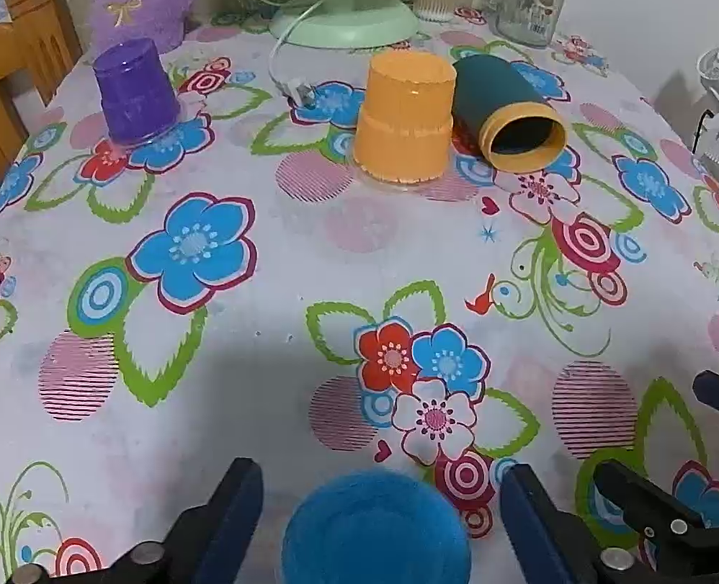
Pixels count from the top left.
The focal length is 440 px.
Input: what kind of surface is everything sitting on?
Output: it's all on a table with a white cloth covered in colorful flowers, leaves and circles.
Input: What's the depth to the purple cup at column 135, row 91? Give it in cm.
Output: The depth is 29.1 cm.
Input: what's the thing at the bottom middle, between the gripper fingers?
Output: it's a blue cup.
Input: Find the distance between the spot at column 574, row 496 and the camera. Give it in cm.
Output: Maybe 18.4 cm.
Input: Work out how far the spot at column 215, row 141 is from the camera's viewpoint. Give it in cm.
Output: Estimated at 32.8 cm.
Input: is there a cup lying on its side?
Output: yes, one of the cups is tipped over on its side.
